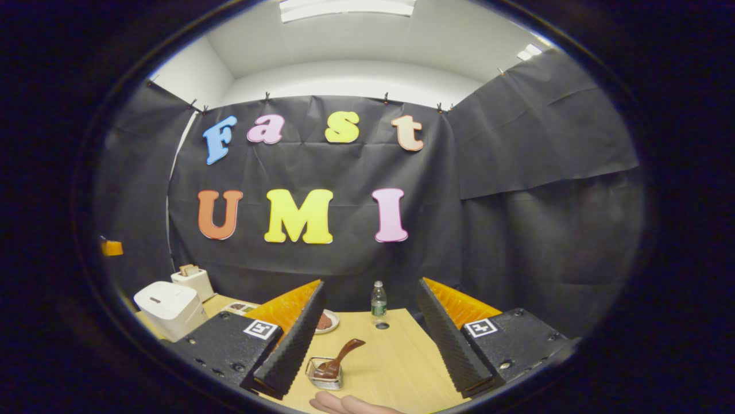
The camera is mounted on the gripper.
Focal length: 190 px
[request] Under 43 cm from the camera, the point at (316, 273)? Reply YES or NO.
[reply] NO
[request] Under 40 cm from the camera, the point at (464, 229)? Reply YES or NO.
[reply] NO
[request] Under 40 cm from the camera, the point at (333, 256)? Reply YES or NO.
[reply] NO
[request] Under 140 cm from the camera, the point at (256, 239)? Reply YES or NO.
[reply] YES
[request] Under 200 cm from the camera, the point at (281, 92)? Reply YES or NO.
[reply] YES
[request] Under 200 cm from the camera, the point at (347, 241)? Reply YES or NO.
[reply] YES
